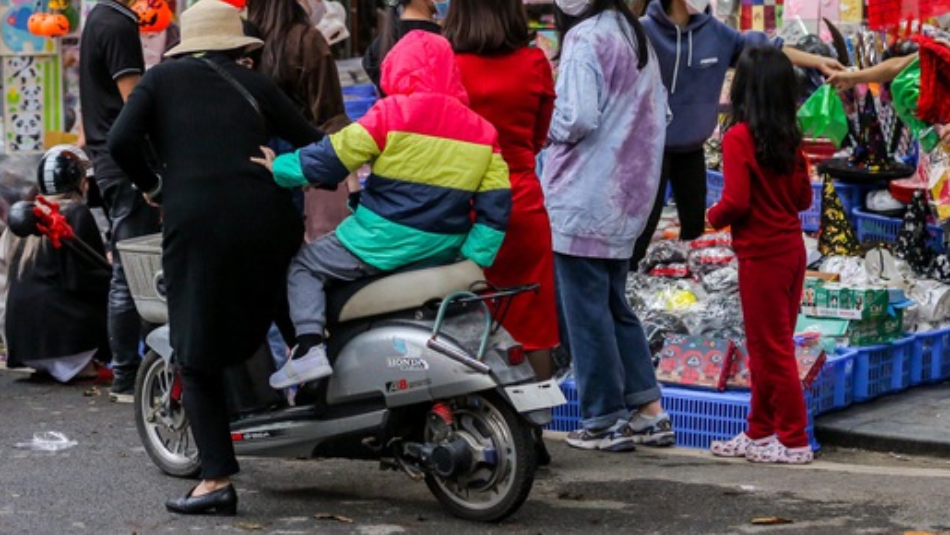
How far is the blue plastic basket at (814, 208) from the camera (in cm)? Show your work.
Edges: (813, 180), (808, 233)
Actual span ≈ 32.6 cm
Span in the image = √((813 − 808)² + (233 − 180)²) = 53 px
Focal length ≈ 3480 px
Distance from the camera = focal length × actual span ÷ span in the image = 3480 × 32.6 ÷ 53 = 2140.5 cm
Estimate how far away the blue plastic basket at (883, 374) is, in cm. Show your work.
Edges: (912, 337), (854, 401)
Actual span ≈ 39.9 cm
Span in the image = √((912 − 854)² + (401 − 337)²) = 86 px
Distance from the camera = focal length × actual span ÷ span in the image = 3480 × 39.9 ÷ 86 = 1614.6 cm
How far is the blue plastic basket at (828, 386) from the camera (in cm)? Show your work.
Edges: (835, 349), (831, 411)
Actual span ≈ 27.4 cm
Span in the image = √((835 − 831)² + (411 − 349)²) = 62 px
Distance from the camera = focal length × actual span ÷ span in the image = 3480 × 27.4 ÷ 62 = 1537.9 cm
